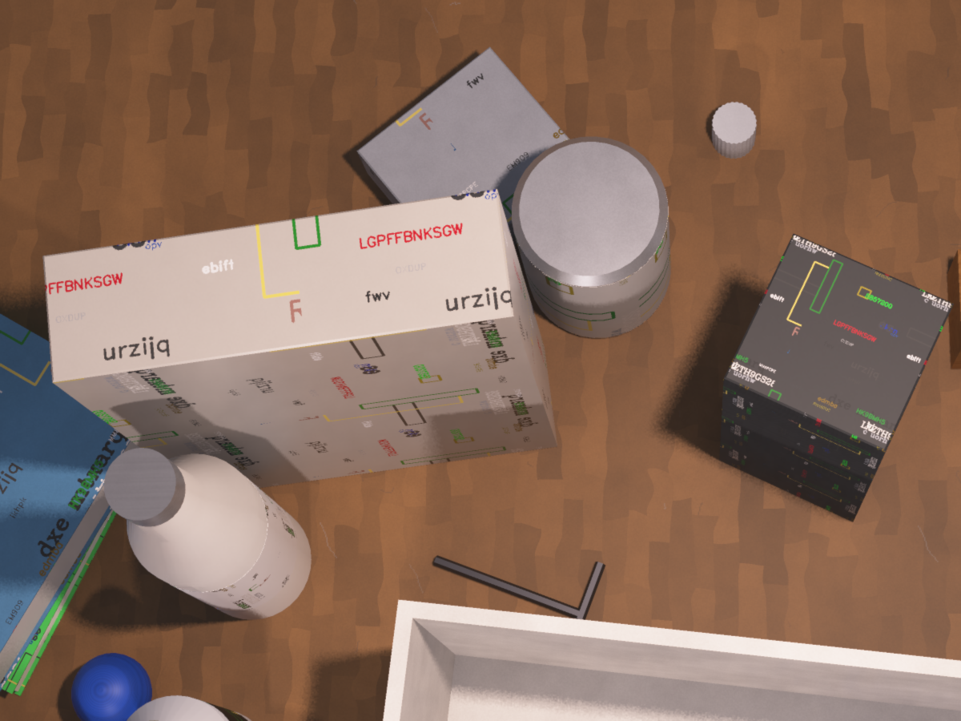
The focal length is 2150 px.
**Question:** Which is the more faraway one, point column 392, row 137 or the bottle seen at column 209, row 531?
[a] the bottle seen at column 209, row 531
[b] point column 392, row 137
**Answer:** b

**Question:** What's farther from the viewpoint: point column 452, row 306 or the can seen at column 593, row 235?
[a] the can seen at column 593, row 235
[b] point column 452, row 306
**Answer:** a

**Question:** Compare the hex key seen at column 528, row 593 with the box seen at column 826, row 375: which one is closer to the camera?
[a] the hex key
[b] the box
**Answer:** b

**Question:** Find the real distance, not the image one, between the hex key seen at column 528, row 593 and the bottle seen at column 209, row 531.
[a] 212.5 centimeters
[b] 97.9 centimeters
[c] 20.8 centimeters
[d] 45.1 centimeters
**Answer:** c

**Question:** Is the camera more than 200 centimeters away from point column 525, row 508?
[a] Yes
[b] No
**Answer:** b

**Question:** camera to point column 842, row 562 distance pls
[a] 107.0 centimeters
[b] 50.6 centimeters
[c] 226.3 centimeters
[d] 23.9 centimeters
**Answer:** a

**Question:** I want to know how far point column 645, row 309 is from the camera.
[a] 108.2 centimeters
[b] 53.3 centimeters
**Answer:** a

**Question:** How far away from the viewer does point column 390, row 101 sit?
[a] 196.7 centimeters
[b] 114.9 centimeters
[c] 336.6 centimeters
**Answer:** b

